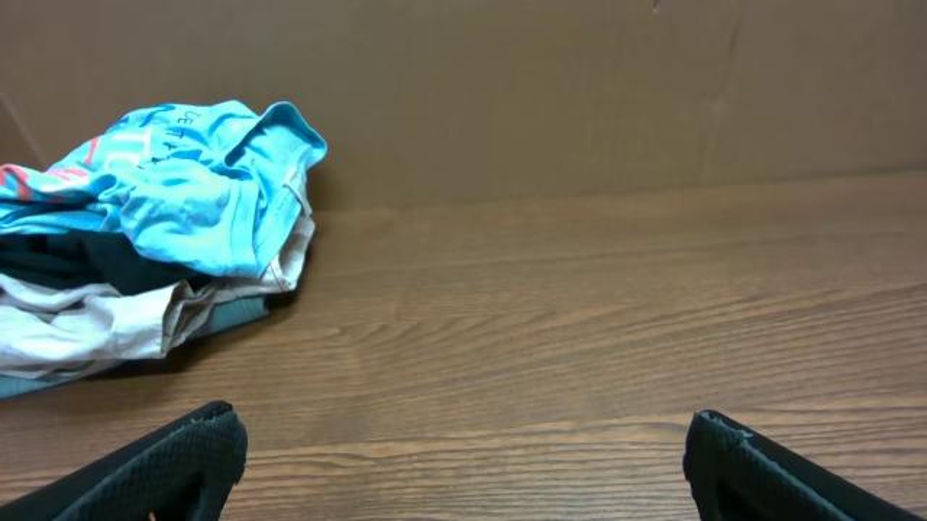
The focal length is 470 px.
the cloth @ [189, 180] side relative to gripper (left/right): left
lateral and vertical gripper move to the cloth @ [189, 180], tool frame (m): left: 0.217, then down: 0.032
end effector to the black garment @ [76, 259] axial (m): 0.235
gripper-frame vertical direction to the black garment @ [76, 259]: down
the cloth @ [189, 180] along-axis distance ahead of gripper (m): 0.287
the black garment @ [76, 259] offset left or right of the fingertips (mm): left: 284
